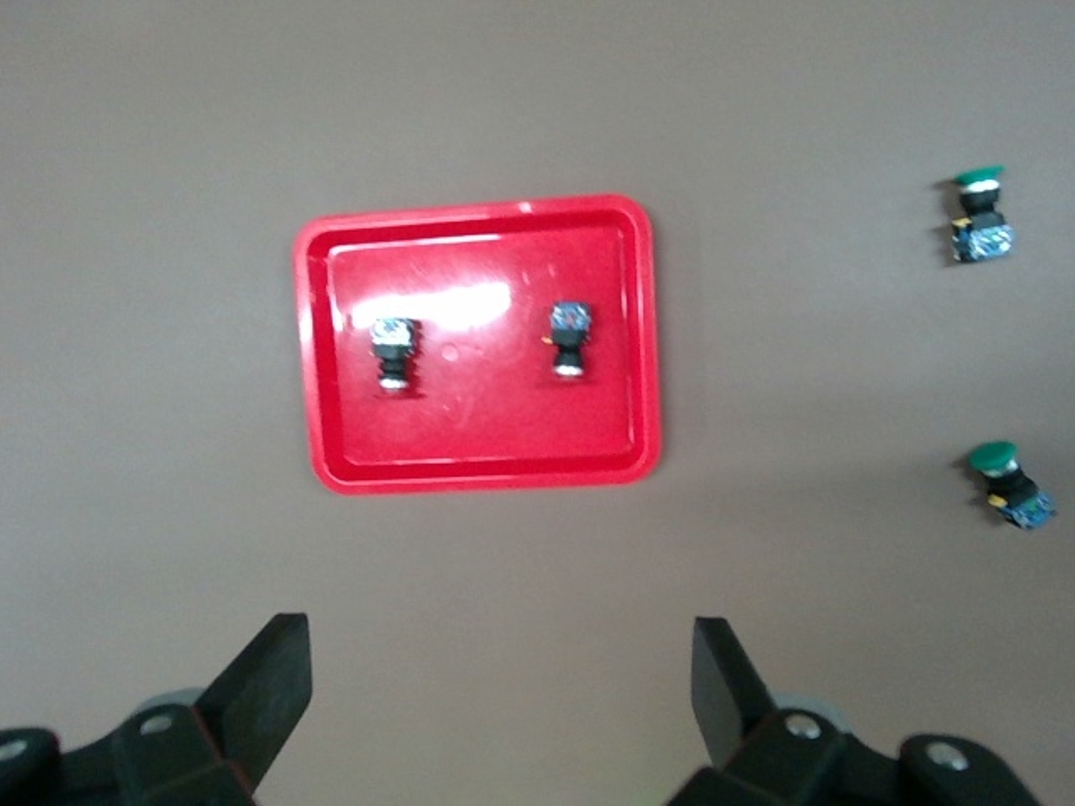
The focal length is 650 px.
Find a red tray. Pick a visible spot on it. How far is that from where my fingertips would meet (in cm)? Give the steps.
Where the fingertips would meet: pixel (501, 656), depth ≈ 16.4 cm
Red tray: pixel (487, 418), depth ≈ 63.9 cm
Forward = object depth - fingertip depth = 63.9 - 16.4 = 47.5 cm
Right of the fingertips ≈ -4.3 cm
Down from the fingertips ≈ -5.4 cm
Total distance = sqrt(forward^2 + right^2 + down^2) = sqrt(47.5^2 + (-4.3)^2 + (-5.4)^2) = 48.0 cm
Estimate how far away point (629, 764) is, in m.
0.667
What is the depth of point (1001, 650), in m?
0.629
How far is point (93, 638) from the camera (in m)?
0.693
